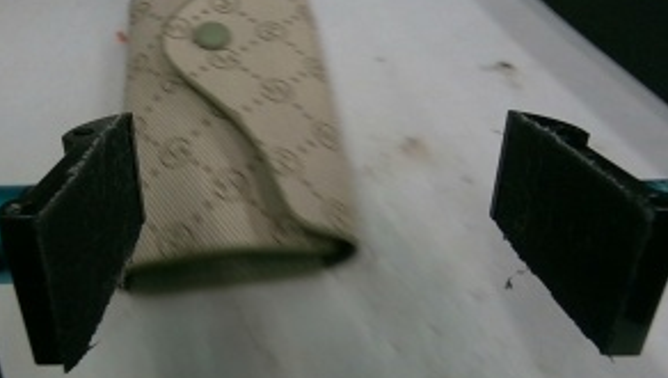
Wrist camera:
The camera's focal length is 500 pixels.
### Report the depth value at pixel (476, 154).
161 millimetres.

### Any beige monogram key pouch in view?
Yes.

### Work out how far pixel (570, 10) is from the camera's viewpoint.
194 millimetres.

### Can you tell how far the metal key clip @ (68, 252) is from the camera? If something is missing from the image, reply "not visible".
not visible

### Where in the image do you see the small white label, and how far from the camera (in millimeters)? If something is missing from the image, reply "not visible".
not visible

